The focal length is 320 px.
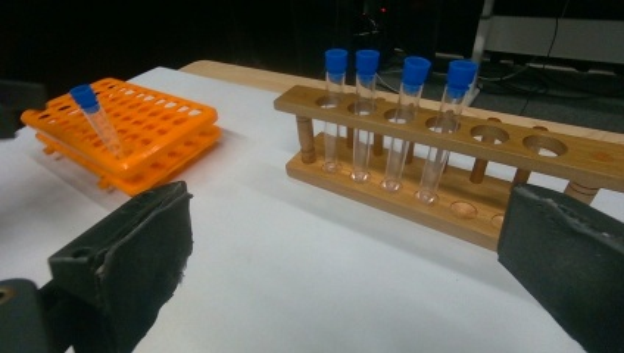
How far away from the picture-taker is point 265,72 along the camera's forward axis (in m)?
0.600

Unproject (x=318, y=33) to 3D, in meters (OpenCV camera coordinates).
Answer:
(0.035, -0.681, 1.522)

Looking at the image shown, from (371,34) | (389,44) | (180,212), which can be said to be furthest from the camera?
(389,44)

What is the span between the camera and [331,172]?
30.0 cm

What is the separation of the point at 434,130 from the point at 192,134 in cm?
24.1

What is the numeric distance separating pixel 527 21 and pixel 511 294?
1536mm

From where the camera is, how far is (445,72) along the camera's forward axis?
6.138ft

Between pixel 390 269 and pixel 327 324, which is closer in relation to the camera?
pixel 327 324

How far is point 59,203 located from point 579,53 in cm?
175.1

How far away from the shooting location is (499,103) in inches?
60.91

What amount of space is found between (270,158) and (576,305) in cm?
30.9

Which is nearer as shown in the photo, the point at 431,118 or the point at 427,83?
the point at 431,118

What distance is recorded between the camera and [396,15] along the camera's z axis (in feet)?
6.337

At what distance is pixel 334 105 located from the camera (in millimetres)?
257

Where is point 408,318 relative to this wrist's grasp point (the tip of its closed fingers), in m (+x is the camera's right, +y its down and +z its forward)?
(0.053, 0.085, 0.091)

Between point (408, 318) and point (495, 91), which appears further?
point (495, 91)

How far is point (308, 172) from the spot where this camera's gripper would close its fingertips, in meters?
0.194

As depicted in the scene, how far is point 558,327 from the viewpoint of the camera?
19.0cm

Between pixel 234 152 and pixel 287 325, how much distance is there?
21.9cm

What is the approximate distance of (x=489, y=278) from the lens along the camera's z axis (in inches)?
8.60

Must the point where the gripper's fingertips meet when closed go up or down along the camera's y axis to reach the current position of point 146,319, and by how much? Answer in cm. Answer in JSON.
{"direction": "down", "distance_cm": 2.5}

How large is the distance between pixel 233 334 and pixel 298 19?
1.517 meters

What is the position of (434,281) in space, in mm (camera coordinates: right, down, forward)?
(86, 74, 221)

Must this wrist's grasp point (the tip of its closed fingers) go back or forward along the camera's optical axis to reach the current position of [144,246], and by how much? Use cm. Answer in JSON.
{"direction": "back", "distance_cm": 4.5}

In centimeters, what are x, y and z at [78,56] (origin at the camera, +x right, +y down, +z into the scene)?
(-75.3, -38.6, 102.7)

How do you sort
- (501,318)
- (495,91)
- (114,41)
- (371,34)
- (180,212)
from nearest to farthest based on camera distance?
(180,212), (501,318), (114,41), (495,91), (371,34)

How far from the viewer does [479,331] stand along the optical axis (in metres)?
0.193
